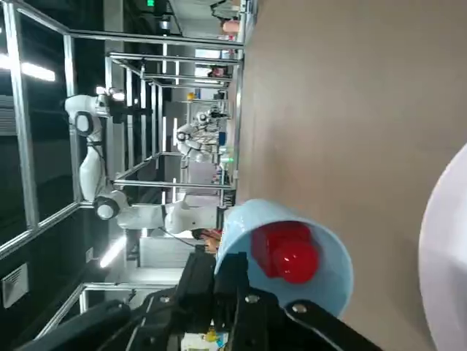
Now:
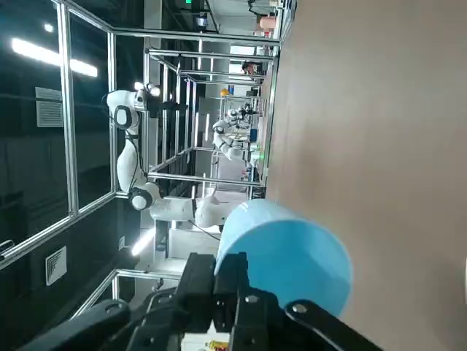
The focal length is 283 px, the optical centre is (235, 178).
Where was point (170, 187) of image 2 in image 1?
[138, 194]
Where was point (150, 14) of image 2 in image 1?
[110, 17]
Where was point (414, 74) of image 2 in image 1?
[371, 76]
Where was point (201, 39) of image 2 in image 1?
[165, 43]
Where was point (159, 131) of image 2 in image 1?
[125, 137]
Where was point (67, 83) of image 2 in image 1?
[20, 88]
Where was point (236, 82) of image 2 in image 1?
[203, 85]
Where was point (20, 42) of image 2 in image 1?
out of view
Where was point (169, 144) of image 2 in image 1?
[136, 150]
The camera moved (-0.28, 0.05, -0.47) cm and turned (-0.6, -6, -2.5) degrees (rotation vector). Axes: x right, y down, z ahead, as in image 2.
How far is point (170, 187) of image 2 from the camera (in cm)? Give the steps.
In image 1: (138, 194)
Lens distortion: small
Corrected for the turn = (138, 194) rotated by (0.6, 6, 2.5) degrees = (170, 187)
Disparity in x = 170 - 170 = 0 px, too small to triangulate
Estimated depth: about 597.4 cm
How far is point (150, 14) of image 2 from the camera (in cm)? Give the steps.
In image 1: (110, 17)
Lens distortion: small
Corrected for the turn = (110, 17) rotated by (0.6, 6, 2.5) degrees = (150, 15)
Disparity in y = 15 - 14 = 1 px, too small to triangulate
Estimated depth: about 442.6 cm
